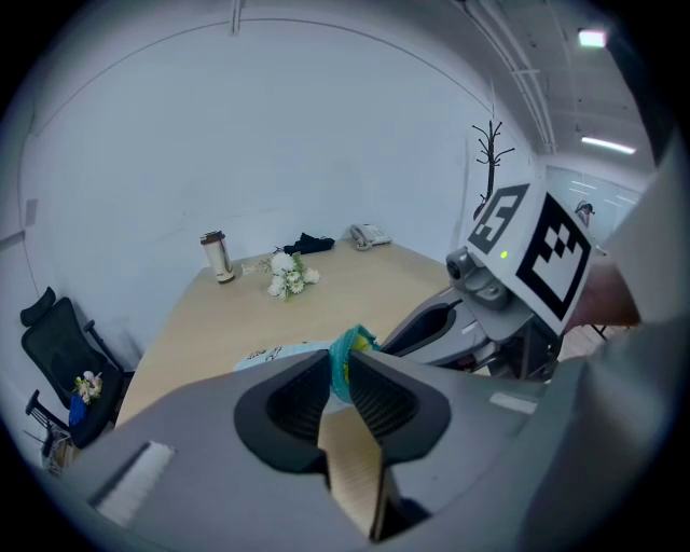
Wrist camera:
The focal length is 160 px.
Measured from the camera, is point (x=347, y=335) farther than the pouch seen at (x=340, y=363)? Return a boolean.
True
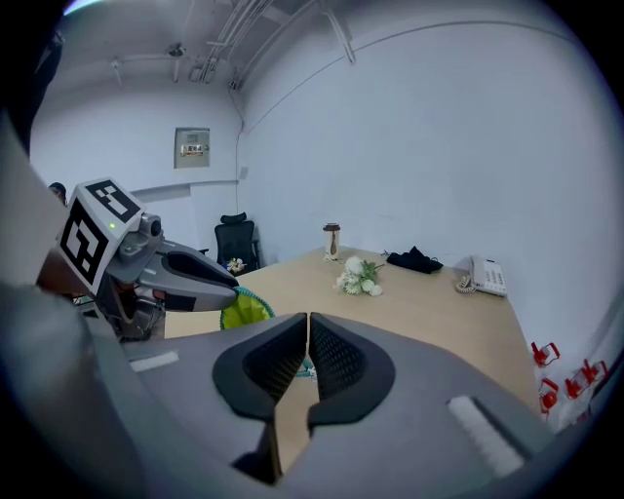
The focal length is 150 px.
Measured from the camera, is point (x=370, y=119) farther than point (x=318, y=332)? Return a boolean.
True
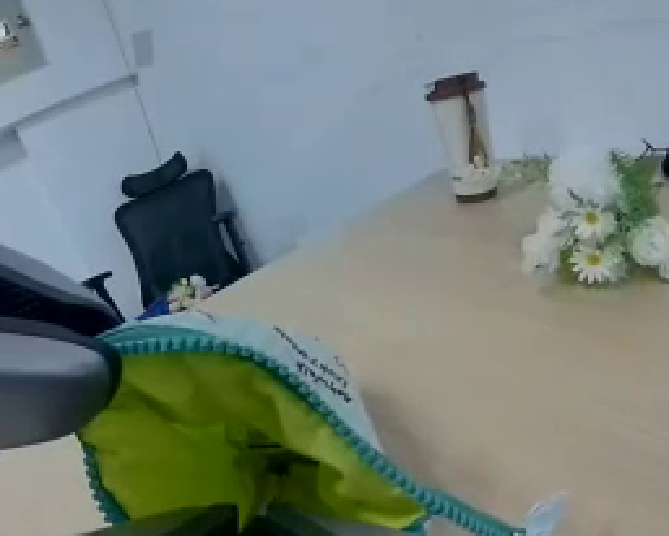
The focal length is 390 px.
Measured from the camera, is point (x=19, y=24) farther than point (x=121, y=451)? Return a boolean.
True
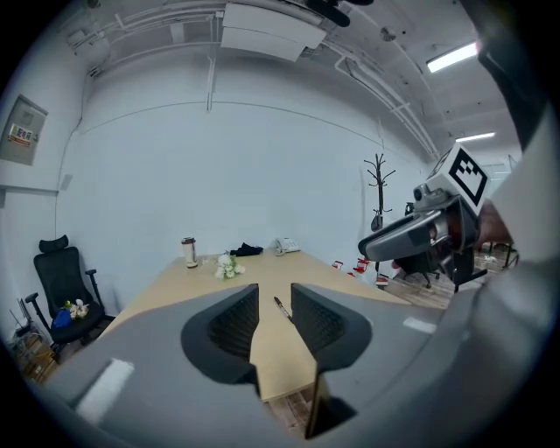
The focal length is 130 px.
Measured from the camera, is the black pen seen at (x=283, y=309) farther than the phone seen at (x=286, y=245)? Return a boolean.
False
